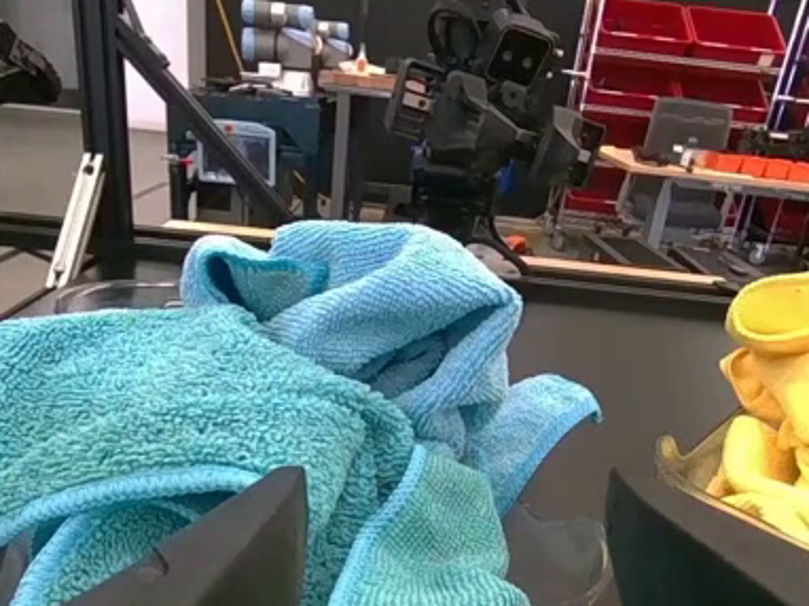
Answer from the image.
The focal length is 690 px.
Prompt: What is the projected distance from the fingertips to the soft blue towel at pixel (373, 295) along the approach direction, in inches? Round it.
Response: 5 inches

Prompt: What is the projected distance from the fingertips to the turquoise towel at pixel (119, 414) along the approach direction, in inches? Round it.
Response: 3 inches

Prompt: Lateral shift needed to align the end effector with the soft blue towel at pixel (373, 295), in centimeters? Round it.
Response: Left: 2 centimeters

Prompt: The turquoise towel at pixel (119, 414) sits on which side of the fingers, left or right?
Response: Left

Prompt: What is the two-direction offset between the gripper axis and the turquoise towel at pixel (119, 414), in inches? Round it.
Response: Left: 4 inches and down: 1 inch

